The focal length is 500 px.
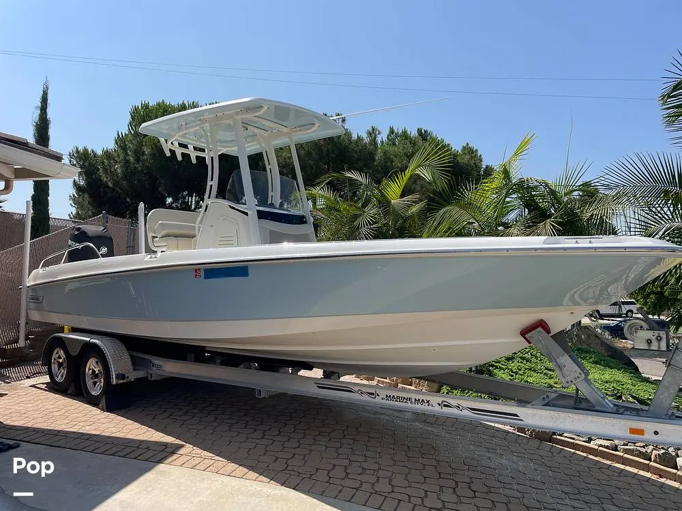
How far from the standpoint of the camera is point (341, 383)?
390 centimetres

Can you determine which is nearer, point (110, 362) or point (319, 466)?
point (319, 466)

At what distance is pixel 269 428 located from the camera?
462cm

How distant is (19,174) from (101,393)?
2582 millimetres

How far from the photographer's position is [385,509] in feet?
10.1

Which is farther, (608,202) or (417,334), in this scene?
(608,202)

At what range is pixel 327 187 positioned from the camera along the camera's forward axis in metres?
8.17

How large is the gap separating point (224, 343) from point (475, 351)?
2.10 metres

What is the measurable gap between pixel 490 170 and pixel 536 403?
458 centimetres

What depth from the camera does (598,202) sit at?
17.4 feet

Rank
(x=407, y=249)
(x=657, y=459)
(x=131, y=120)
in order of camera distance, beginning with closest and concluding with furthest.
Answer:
(x=407, y=249)
(x=657, y=459)
(x=131, y=120)

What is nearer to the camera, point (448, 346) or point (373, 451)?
point (448, 346)

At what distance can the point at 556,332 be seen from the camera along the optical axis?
335 centimetres

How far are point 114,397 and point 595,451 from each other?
4.53 meters

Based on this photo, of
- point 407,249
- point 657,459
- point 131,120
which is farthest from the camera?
point 131,120

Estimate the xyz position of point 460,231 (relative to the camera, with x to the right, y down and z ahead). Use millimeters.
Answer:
(1476, -290, 6184)

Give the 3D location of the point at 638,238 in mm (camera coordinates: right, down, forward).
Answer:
(1696, -95, 2863)

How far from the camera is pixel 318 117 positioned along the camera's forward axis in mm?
5008

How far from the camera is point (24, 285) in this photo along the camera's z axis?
21.4 ft

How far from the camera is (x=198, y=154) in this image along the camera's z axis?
18.9 ft

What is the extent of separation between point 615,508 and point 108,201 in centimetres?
1648

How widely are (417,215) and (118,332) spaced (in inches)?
156

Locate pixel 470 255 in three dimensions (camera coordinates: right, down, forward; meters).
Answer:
(0.79, 0.00, 3.05)
